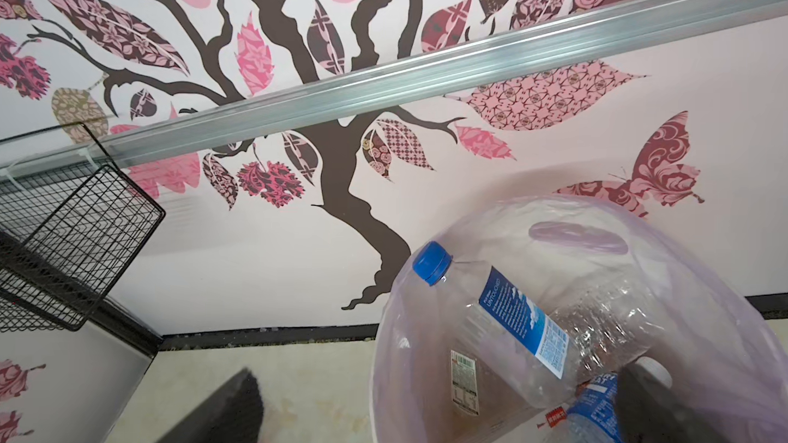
Would you say the blue-capped bottle located at column 499, row 314 is less than 0.16 m from the gripper's fingertips? Yes or no? No.
